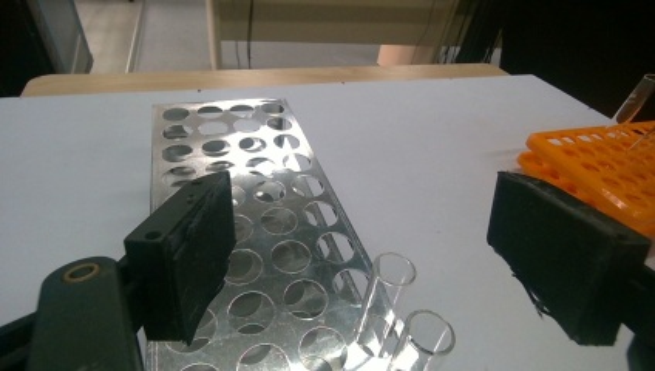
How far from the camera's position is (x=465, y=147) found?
402mm

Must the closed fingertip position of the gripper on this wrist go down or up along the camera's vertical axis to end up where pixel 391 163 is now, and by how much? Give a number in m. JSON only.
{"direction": "up", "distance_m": 0.026}

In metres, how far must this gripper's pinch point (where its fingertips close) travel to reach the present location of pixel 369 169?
0.237

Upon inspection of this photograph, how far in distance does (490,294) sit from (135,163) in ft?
1.049

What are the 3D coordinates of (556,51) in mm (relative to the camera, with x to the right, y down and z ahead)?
(797, -465, 1155)

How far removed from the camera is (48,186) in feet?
0.889

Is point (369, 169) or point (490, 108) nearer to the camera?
point (369, 169)

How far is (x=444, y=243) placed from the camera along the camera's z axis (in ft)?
0.922

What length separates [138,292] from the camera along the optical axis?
0.214 feet

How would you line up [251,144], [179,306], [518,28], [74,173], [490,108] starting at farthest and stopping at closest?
[518,28] > [490,108] > [74,173] > [251,144] > [179,306]

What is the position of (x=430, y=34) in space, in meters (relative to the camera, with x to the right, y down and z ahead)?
(0.509, -0.748, 1.653)

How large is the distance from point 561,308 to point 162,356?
12.7 cm

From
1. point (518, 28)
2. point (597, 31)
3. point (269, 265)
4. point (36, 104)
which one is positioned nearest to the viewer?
point (269, 265)

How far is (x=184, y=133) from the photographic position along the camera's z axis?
8.90 inches

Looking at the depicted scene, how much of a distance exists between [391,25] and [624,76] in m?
0.946

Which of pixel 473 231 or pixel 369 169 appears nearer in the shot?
pixel 473 231

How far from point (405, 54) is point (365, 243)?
5.932 ft

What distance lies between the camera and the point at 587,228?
70mm

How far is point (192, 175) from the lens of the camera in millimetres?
196

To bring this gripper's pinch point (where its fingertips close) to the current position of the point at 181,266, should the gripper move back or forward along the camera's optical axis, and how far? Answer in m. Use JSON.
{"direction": "back", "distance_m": 0.043}

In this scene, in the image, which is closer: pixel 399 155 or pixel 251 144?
pixel 251 144

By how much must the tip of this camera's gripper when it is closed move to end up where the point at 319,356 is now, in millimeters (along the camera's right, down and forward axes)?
(-13, 64, 17)

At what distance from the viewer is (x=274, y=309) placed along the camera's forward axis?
0.141 m

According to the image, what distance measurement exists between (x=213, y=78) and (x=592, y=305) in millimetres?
503

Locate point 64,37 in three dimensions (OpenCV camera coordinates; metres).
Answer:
(-1.121, -0.630, 1.417)

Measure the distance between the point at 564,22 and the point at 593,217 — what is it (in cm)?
139.2

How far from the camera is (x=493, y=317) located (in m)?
0.235
